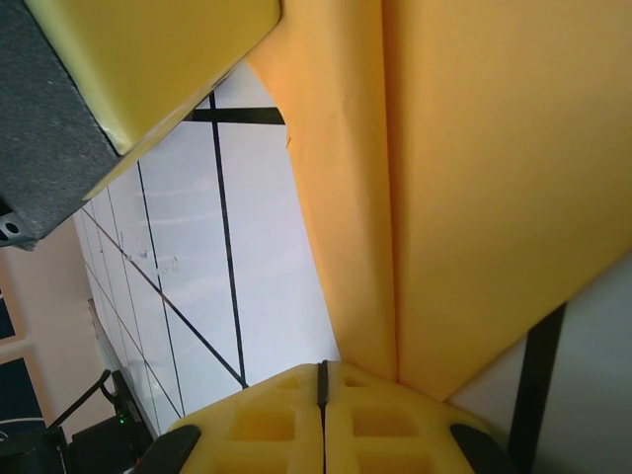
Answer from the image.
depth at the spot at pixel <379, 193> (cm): 7.1
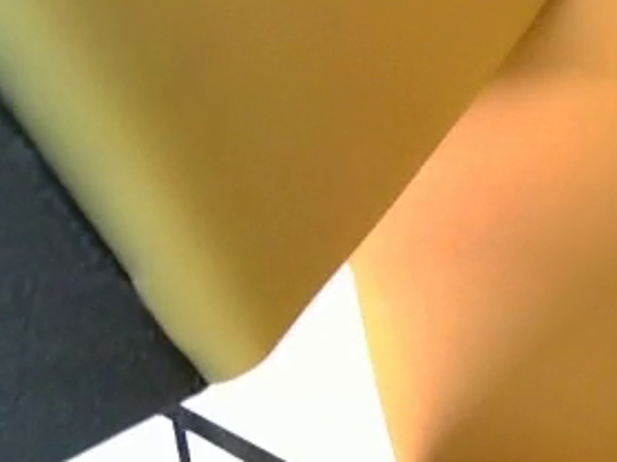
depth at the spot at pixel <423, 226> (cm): 8.3
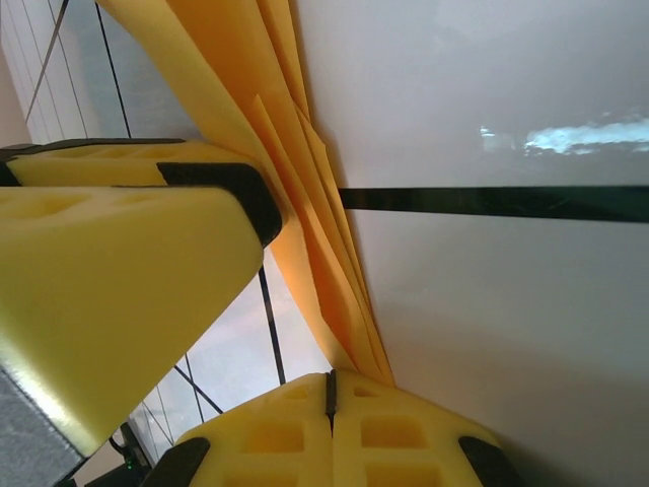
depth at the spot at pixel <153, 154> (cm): 9.2
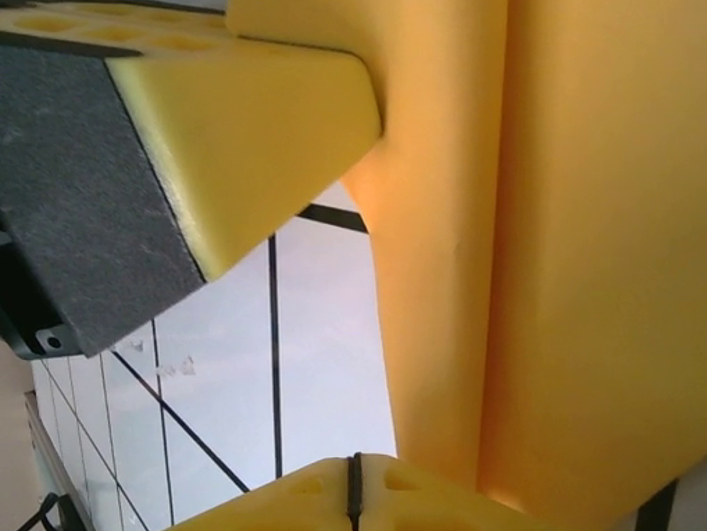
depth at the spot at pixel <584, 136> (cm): 7.5
